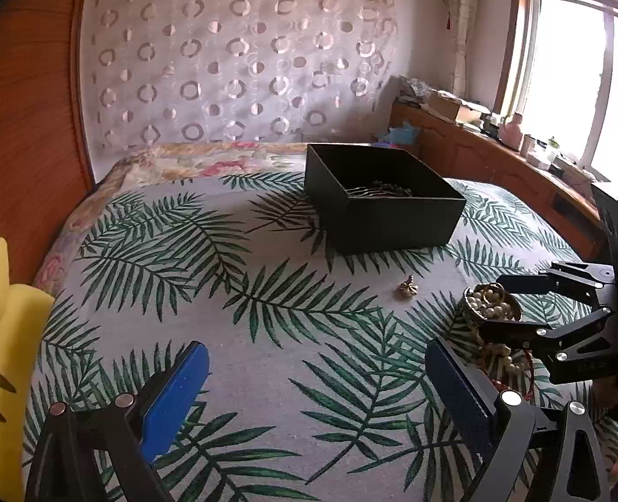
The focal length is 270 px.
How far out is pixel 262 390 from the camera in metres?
0.137

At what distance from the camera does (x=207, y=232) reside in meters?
0.244

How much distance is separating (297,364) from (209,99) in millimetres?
2016

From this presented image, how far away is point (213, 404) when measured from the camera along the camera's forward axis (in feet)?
0.414

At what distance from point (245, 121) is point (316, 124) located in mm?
551

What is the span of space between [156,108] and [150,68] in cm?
32.3

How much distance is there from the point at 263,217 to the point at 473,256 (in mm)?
224

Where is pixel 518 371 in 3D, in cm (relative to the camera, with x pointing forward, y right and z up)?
(14.3, 15.6, -8.7)

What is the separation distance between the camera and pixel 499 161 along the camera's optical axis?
1187mm

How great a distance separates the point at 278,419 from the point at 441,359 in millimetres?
90

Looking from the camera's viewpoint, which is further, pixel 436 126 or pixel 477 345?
pixel 436 126

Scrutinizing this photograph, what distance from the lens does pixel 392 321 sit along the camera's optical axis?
18.3 centimetres

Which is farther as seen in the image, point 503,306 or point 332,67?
point 332,67

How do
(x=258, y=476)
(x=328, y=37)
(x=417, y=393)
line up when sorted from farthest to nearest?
1. (x=328, y=37)
2. (x=417, y=393)
3. (x=258, y=476)

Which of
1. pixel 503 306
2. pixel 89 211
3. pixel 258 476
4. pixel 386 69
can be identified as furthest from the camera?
pixel 386 69

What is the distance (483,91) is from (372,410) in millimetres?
2312

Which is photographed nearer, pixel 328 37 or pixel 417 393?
pixel 417 393

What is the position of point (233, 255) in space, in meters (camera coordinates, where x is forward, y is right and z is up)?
(0.223, -0.063, -0.003)

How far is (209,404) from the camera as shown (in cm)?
12.6

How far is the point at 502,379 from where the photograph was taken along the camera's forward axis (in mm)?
144

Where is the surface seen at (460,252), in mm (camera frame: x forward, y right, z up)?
(257, 159, 0)

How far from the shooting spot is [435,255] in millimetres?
246

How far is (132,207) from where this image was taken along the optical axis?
0.888 ft
